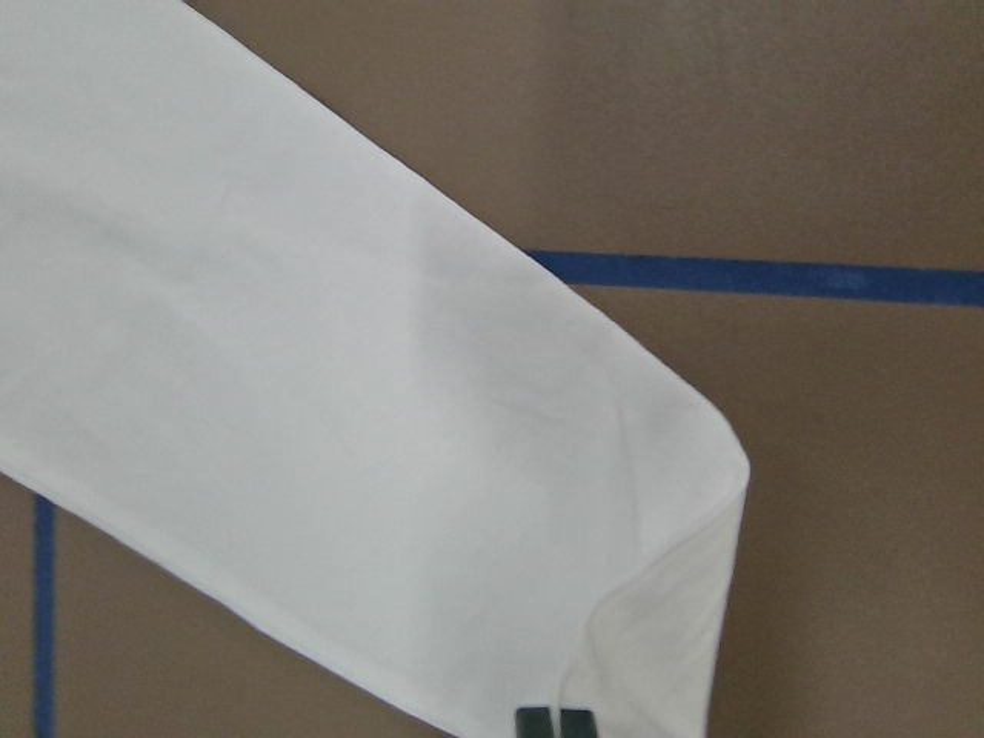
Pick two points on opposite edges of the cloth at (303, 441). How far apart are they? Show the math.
Physical span ≈ 16.6 cm
Edge pixels: (210, 593), (451, 202)
Span in pixels = √((451 − 210)² + (593 − 202)²) = 459 px
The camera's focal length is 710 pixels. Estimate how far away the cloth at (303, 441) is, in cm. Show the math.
Distance from the camera = focal length × physical span / span in pixels = 710 × 16.6 / 459 = 25.7 cm
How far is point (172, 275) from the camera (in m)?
0.26
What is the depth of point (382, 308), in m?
0.24
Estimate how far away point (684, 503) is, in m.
0.22
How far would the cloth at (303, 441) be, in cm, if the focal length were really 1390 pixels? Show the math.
Distance from the camera = focal length × physical span / span in pixels = 1390 × 16.6 / 459 = 50.3 cm
